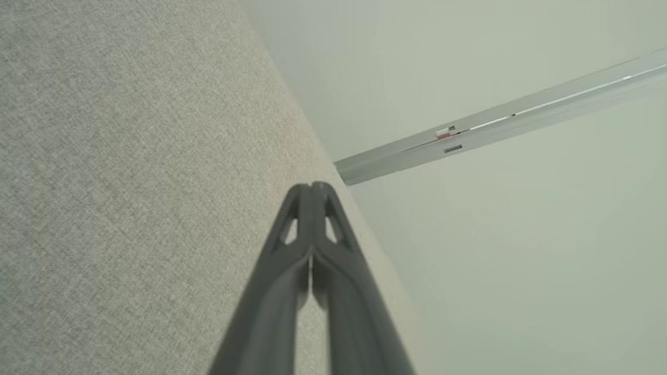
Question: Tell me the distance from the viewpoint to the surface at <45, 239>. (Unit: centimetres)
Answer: 14 centimetres

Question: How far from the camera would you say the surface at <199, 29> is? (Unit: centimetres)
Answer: 28 centimetres

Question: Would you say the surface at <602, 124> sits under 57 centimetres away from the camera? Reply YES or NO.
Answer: NO

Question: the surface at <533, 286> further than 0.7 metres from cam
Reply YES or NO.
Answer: YES

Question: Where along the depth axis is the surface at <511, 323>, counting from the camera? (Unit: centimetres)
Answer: 108 centimetres

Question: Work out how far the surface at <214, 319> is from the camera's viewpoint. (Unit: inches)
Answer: 8 inches

